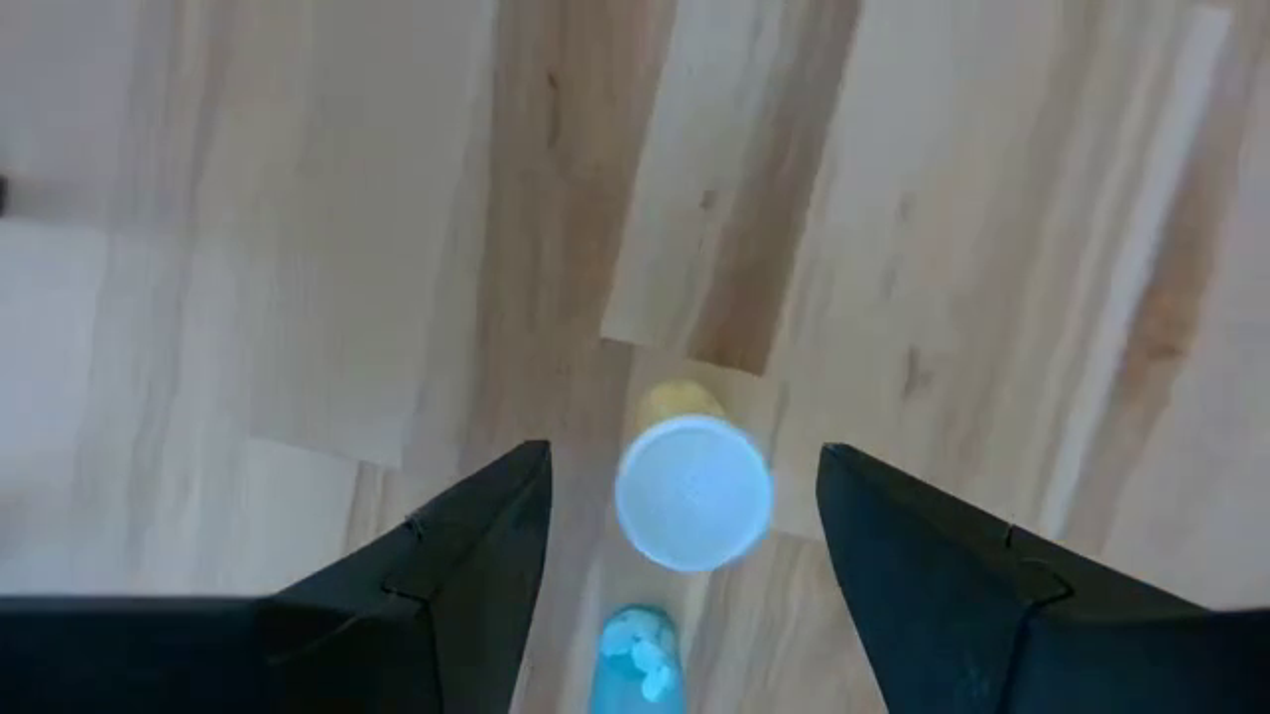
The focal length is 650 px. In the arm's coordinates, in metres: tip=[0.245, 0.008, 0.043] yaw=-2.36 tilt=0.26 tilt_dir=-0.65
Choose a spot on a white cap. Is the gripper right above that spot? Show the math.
White cap: pixel (699, 512)
Spot straight below the gripper: (698, 472)
Offset right in the image ~ 0.001 m
Offset up in the image ~ -0.006 m
Image right, in the arm's axes = (cos(yaw), sin(yaw)) = (cos(-2.36), sin(-2.36)) = (-0.710, -0.704)
Image up, in the arm's axes = (-sin(yaw), cos(yaw)) = (0.704, -0.710)
Move = offset right * image right + offset up * image up = 0.001 * (-0.710, -0.704) + (-0.006) * (0.704, -0.710) = (-0.005, 0.004) m
New position = tip + move = (0.245, 0.008) + (-0.005, 0.004) = (0.240, 0.012) m
Length of the move = sqrt((-0.005)**2 + 0.004**2) = 0.006 m
Lined up (within 0.02 m)? 0.006 < 0.02, so yes
